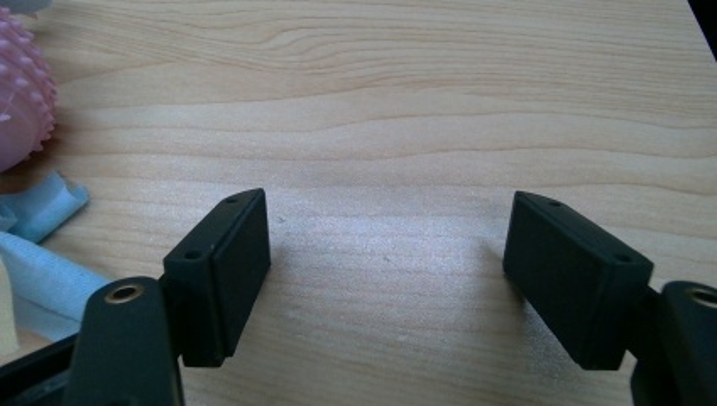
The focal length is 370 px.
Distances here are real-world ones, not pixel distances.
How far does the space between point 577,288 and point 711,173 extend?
9.3 centimetres

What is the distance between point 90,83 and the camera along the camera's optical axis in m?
0.135

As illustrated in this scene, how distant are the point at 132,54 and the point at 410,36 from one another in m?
0.110

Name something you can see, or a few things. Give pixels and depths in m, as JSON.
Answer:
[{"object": "ball toy", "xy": [21, 102], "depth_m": 0.099}]

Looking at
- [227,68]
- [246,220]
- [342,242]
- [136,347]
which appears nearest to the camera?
[136,347]

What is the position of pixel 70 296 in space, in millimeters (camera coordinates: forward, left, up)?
(89, 70, -23)

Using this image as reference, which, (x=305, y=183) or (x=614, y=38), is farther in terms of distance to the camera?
(x=614, y=38)

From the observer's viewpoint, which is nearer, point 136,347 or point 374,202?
point 136,347

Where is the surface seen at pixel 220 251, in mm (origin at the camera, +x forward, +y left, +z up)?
(65, 24, -8)

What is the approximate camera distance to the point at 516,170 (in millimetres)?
118

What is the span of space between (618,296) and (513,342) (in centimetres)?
3.8

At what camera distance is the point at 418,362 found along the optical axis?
3.60 inches

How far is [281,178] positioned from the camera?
4.57 inches

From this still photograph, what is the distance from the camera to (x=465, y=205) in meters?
0.112

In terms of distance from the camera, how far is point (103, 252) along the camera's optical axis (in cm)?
10.4

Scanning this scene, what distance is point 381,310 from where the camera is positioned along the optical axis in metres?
0.097

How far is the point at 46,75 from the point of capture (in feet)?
0.353

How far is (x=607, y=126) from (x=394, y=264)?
92 mm
